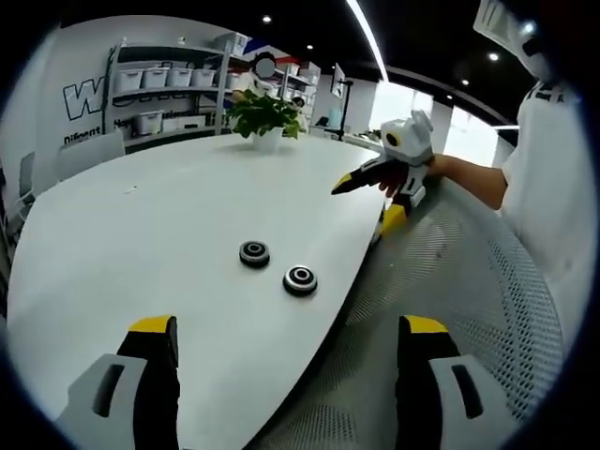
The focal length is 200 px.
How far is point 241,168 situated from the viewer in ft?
2.074

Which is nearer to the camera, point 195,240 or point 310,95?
point 195,240

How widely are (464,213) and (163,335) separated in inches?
12.23

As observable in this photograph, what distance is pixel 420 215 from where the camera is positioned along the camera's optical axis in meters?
0.273

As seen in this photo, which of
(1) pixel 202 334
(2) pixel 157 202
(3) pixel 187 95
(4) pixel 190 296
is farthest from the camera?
(3) pixel 187 95

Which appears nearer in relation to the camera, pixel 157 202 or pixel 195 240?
pixel 195 240

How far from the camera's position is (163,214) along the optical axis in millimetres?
337

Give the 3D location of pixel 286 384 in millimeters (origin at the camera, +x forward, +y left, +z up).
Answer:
(142, 9, -146)

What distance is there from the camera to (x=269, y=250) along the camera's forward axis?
0.304 meters

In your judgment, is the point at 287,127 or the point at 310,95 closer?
the point at 287,127

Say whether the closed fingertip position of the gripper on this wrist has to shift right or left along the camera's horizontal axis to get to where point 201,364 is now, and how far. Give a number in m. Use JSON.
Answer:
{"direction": "left", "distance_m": 0.095}

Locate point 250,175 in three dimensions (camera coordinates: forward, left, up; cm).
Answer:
(57.5, 13.7, 15.8)

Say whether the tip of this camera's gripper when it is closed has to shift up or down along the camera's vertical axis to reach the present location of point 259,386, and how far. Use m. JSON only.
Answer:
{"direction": "down", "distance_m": 0.087}

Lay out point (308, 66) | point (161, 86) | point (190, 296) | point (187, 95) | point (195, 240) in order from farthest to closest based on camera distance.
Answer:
point (308, 66) > point (187, 95) > point (161, 86) > point (195, 240) > point (190, 296)

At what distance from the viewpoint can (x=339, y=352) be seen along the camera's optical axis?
0.612 ft

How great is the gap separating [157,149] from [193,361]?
1.091m

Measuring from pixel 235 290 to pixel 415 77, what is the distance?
5853mm

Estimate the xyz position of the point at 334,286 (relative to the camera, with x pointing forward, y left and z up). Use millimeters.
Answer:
(262, -52, -80)

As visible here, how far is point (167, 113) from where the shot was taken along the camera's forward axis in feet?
6.289

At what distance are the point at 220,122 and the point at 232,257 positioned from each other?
263.3cm

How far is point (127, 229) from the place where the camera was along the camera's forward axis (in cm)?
27.7

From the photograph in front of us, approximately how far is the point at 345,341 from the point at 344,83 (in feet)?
7.815

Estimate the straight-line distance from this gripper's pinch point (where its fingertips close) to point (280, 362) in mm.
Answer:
89

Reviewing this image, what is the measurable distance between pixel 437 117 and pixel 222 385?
630.1cm

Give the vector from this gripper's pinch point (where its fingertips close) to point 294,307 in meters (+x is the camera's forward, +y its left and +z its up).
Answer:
(0.109, 0.005, -0.036)

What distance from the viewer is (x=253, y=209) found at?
405mm

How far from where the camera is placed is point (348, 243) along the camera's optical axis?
1.161 feet
